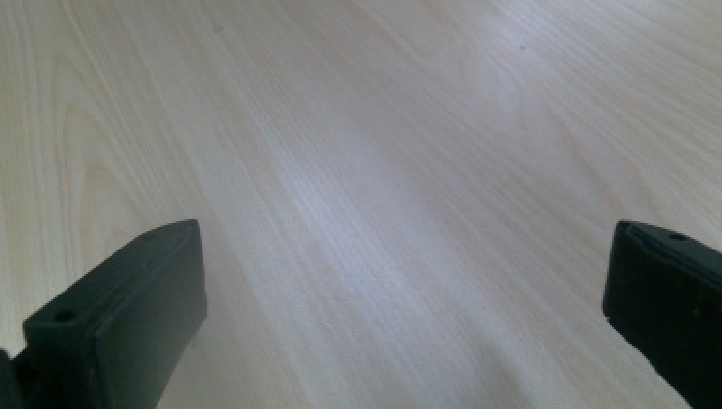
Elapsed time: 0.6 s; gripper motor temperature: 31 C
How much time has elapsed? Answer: The elapsed time is 0.6 s.
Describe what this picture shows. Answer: Two dark gripper fingers are open over a bare, light wood-grain surface.
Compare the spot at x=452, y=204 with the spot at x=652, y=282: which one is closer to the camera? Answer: The spot at x=652, y=282 is nearer.
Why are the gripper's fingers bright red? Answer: They aren't red; they're black.
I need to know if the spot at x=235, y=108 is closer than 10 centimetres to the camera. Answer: No
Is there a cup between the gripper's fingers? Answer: No, nothing is there.
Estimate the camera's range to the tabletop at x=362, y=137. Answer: Roughly 18.4 centimetres from the viewpoint.
